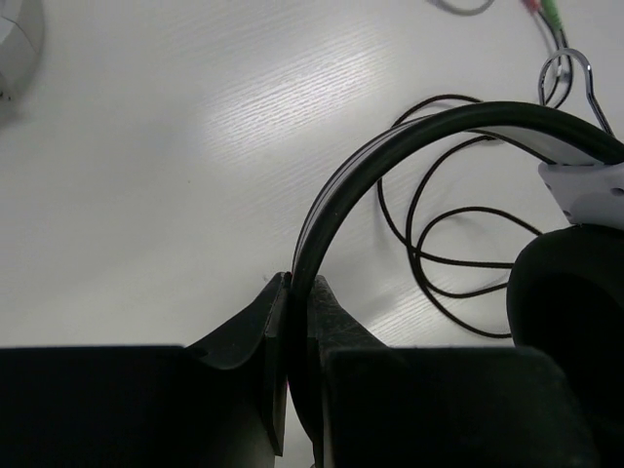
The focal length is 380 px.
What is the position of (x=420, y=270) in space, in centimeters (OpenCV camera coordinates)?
(9.7, 2.8, 34.9)

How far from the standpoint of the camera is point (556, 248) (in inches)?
6.21

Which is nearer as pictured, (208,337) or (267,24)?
(208,337)

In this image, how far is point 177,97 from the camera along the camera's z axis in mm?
306

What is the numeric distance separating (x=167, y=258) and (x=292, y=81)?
181 mm

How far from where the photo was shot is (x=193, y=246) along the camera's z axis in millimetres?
311

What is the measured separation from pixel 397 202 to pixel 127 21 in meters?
0.265

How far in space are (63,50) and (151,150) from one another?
9.7 cm

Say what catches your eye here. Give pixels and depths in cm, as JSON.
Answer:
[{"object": "headband", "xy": [390, 146], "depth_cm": 11.9}]

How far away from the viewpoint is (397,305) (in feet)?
1.136

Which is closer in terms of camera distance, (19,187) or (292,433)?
(19,187)

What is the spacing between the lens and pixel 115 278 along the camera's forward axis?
0.299 m

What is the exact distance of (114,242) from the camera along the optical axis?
299mm

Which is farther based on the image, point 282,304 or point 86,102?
point 86,102

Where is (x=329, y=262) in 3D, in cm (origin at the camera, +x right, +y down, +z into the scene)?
(1.2, 2.0, 33.3)

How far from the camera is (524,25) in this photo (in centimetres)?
36.5

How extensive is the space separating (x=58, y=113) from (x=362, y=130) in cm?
24.2

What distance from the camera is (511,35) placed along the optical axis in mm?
363
